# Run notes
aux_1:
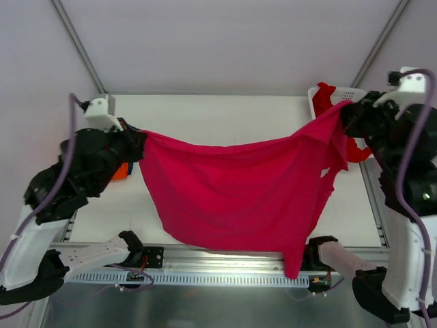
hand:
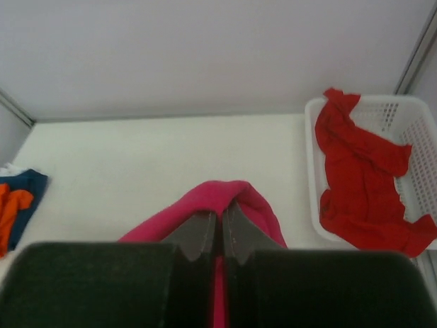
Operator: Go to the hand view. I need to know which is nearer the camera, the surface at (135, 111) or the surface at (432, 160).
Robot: the surface at (432, 160)
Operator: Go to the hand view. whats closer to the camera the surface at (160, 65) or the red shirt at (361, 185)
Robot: the red shirt at (361, 185)
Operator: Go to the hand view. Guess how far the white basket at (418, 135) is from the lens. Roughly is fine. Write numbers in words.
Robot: sixty-three centimetres
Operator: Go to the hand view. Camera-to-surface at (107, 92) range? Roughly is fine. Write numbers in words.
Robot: eighty-six centimetres
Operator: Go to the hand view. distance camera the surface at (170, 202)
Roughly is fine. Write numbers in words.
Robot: seventy centimetres
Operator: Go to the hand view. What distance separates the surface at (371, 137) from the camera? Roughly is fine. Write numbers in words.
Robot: sixty-eight centimetres
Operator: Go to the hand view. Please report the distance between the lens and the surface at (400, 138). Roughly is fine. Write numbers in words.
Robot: sixty-nine centimetres
